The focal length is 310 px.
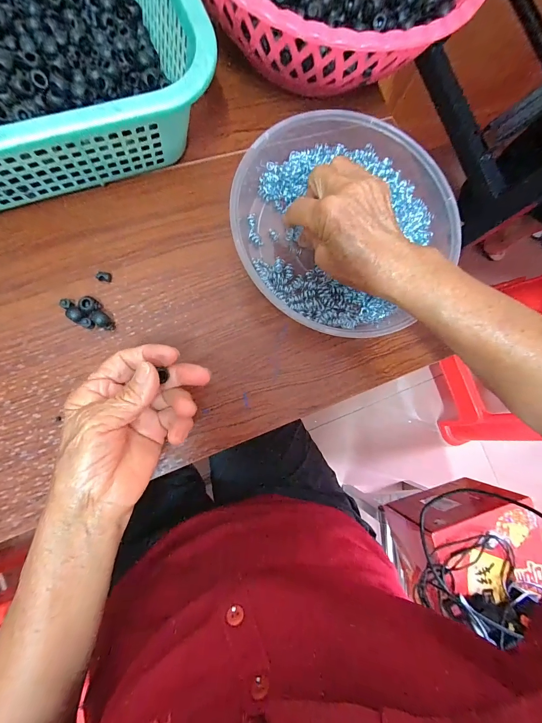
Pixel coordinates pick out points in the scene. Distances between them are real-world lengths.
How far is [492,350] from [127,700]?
34.2 cm

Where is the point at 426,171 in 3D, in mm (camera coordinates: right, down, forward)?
(162, -198, 322)

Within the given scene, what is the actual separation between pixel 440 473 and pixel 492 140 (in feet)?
2.585

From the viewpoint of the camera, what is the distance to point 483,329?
21.9cm

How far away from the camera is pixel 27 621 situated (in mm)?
207

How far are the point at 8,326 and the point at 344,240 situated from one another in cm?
29.8

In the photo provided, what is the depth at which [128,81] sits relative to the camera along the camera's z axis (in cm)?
28.1

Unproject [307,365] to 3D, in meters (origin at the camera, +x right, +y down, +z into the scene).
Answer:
(0.037, 0.004, 0.312)

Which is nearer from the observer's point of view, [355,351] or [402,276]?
[402,276]

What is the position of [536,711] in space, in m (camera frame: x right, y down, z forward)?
(0.112, 0.147, 0.130)

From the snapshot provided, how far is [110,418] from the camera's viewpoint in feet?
0.688

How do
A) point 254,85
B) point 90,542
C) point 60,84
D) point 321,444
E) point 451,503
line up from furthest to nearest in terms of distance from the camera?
point 321,444 > point 451,503 > point 254,85 > point 60,84 > point 90,542

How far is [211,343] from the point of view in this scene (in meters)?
0.304

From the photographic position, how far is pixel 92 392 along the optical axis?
224mm

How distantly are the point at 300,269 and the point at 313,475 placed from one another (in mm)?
259

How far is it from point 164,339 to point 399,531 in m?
0.597

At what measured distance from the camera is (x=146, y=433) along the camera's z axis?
0.247m

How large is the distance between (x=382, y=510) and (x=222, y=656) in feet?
1.683

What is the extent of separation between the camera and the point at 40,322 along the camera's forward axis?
0.284 meters

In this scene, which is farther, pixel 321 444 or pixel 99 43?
pixel 321 444

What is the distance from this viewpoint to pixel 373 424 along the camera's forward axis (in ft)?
2.928

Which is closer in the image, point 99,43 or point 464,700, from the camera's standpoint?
point 464,700

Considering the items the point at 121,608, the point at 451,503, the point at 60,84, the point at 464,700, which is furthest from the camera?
the point at 451,503
